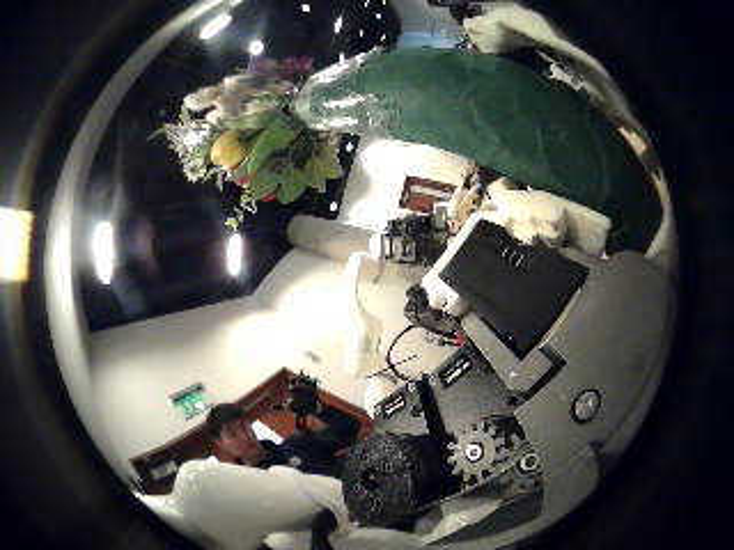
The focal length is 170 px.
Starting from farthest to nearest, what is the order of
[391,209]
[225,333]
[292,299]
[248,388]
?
[391,209]
[292,299]
[225,333]
[248,388]

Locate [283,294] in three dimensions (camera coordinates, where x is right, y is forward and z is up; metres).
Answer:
(-1.341, 2.794, -0.403)

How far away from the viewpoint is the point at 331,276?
3005 millimetres

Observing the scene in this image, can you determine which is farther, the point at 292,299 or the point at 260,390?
the point at 292,299

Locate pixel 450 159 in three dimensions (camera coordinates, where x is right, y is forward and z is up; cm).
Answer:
(202.9, 327.8, 256.0)

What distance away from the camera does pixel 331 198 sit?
3.938m

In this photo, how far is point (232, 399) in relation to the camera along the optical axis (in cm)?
99.5

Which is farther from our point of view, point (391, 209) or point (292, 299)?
point (391, 209)

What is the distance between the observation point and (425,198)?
3628mm

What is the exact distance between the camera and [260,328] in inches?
81.68

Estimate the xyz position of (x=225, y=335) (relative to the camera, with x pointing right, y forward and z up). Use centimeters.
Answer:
(-161.9, 165.4, -77.3)

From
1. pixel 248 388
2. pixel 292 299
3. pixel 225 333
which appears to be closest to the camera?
pixel 248 388

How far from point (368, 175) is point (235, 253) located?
336.4 centimetres

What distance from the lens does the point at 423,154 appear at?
345.4 cm

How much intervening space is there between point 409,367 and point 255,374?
1752 millimetres

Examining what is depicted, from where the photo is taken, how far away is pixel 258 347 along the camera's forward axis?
5.690 feet

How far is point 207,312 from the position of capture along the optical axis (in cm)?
186.3

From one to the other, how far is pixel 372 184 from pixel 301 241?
2167mm

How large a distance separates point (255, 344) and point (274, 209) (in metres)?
2.435

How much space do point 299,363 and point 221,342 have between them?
0.934m

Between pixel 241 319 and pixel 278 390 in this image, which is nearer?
pixel 278 390

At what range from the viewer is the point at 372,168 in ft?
12.645

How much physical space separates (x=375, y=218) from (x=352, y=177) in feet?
4.092
